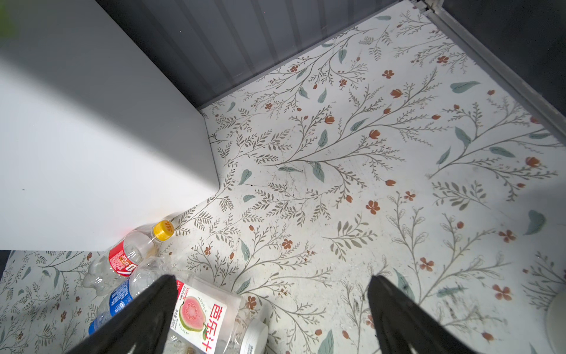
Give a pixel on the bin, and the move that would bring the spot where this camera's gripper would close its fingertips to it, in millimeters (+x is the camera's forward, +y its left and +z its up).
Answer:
[92,153], offset (107, 183, 69)

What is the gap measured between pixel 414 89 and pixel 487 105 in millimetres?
86

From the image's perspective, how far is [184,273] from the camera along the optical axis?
0.31 meters

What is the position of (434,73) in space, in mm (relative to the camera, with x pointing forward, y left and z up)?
(301, -246, 140)

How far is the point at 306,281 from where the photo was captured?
0.26 m

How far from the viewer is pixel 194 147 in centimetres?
33.9

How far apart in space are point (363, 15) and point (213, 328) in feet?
1.88

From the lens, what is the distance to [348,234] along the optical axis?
0.27 m

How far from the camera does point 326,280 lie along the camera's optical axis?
0.26 m

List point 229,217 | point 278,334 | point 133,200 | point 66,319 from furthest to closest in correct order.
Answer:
point 66,319
point 229,217
point 133,200
point 278,334

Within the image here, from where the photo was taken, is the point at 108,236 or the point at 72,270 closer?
the point at 108,236

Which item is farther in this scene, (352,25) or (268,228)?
(352,25)

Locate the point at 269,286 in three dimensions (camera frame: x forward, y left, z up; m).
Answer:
(0.277, 0.004, -0.150)

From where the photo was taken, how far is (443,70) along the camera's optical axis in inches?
11.73

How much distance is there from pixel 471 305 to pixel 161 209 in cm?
41.9

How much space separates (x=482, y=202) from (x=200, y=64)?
19.87 inches

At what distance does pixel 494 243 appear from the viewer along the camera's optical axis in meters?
0.21

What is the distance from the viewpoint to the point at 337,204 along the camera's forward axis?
284 millimetres
